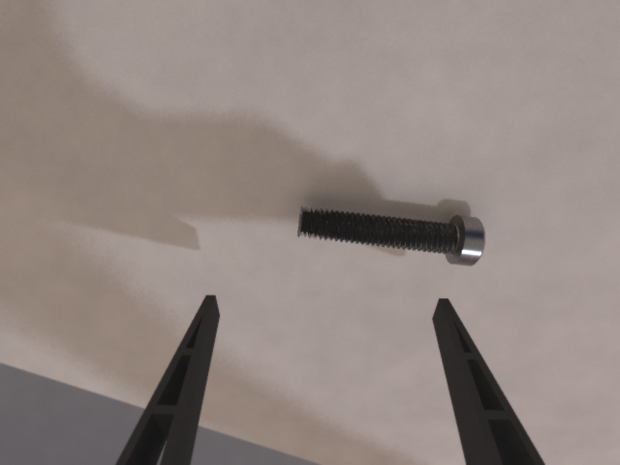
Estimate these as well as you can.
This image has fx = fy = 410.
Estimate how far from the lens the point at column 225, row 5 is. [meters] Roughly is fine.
0.11
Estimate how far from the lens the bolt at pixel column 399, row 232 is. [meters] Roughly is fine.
0.15
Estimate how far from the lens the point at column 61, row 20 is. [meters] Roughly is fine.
0.12
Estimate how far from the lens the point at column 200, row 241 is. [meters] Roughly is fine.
0.17
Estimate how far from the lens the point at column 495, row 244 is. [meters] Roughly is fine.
0.17
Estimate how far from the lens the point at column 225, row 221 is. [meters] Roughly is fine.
0.16
